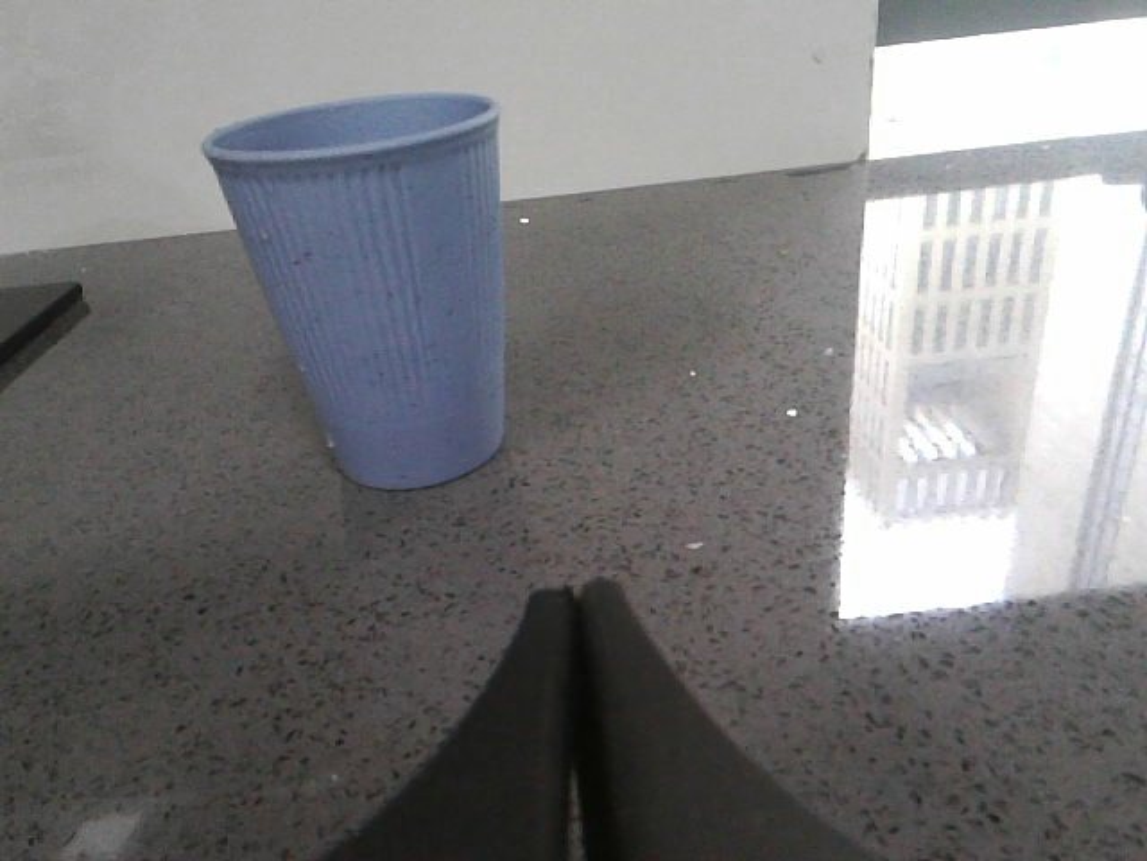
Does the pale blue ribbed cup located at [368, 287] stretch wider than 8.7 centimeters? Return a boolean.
False
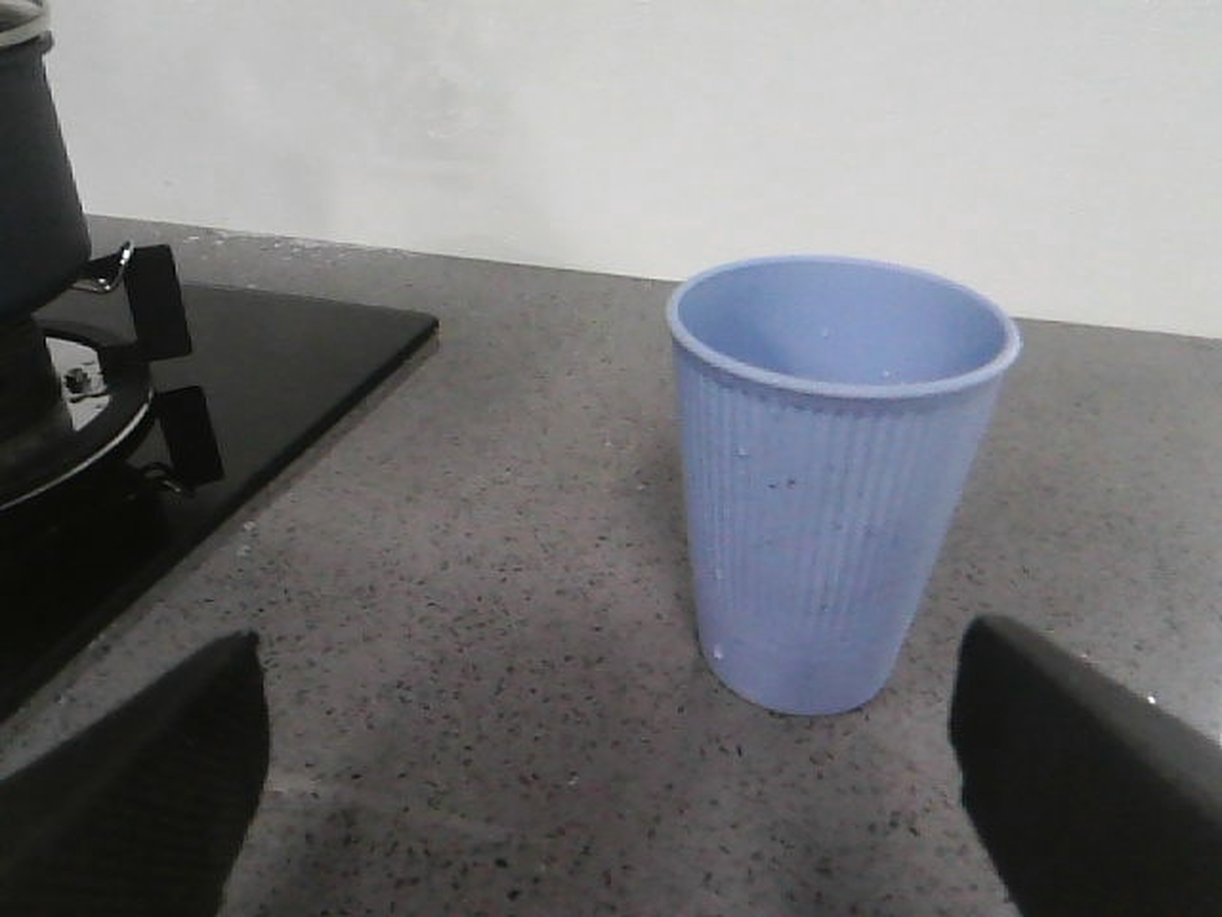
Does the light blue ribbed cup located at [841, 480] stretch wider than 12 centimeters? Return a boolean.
False
